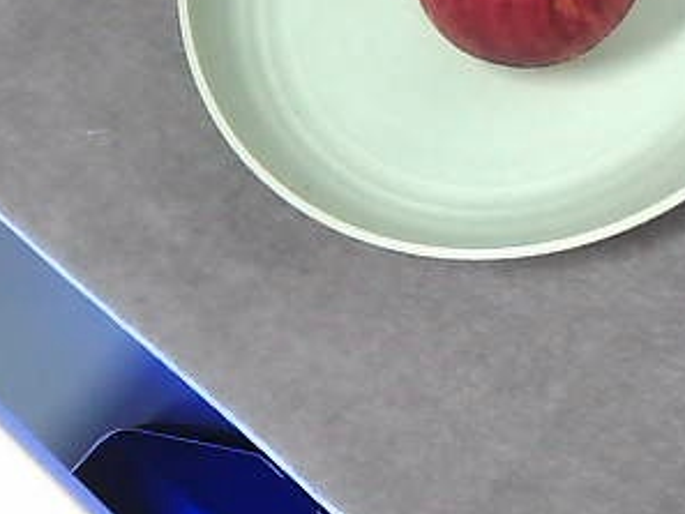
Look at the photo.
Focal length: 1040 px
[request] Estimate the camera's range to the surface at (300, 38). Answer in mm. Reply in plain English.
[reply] Seen from the camera, the surface at (300, 38) lies at a depth of 360 mm.
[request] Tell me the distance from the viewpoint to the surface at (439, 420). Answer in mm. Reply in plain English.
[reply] Measured from the camera, the surface at (439, 420) is 315 mm away.
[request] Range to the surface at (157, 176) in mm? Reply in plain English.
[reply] Relative to the camera, the surface at (157, 176) sits at a depth of 359 mm.
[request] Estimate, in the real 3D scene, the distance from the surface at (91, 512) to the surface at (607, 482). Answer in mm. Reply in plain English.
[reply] Measured point to point, the surface at (91, 512) and the surface at (607, 482) are 162 mm apart.
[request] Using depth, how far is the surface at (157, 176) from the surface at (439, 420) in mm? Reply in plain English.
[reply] From the surface at (157, 176) to the surface at (439, 420) it is 129 mm.
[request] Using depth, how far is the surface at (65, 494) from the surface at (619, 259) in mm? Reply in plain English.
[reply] Measured in 3D, the distance from the surface at (65, 494) to the surface at (619, 259) is 189 mm.
